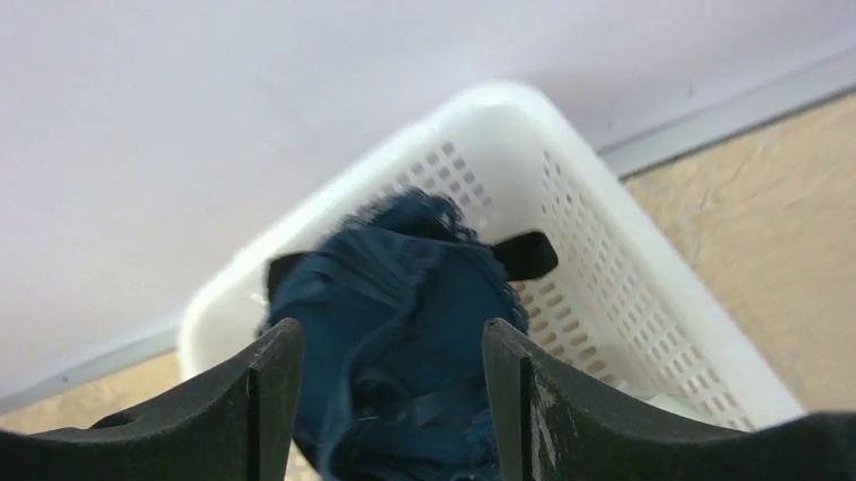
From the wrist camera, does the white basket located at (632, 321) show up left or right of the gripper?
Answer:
right
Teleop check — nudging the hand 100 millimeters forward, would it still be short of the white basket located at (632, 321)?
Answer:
no
